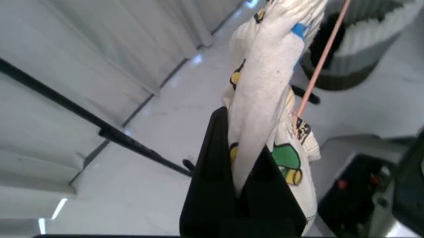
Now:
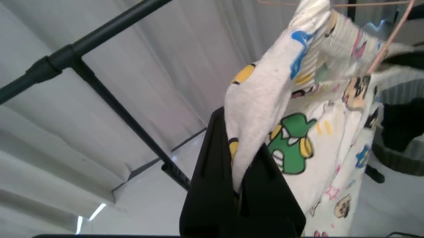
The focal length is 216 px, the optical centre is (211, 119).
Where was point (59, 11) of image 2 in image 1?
out of view
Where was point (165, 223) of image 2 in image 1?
[134, 196]
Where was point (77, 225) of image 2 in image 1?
[40, 227]
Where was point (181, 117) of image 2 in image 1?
[123, 88]
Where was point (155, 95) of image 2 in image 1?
[84, 69]
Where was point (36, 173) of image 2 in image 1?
out of view
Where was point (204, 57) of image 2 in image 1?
[129, 16]
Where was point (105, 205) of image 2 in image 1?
[65, 199]
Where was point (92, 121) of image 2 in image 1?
[15, 114]
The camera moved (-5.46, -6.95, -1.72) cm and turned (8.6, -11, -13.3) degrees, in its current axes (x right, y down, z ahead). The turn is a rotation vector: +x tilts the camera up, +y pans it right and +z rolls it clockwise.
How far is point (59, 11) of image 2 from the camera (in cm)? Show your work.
Same point in image 1: out of view, so can't triangulate
Estimated depth ≈ 95.5 cm
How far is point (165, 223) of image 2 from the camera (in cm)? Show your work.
Same point in image 1: (134, 196)
Lens distortion: small
With the camera's turn undone = (134, 196) rotated by (-8.6, 11, 13.3) degrees = (156, 213)
Disparity in y = 213 − 223 = -10 px
Pixels from centre = 213 − 119 = 94 px
Depth = (focal length × move down − pixels from centre × move ahead) ÷ disparity = (216 × (-6.95) − 94 × (-1.72)) ÷ (-10) = (-1501.2 − (-161.68)) ÷ (-10) = -1339.52 ÷ (-10) = 134.0 cm
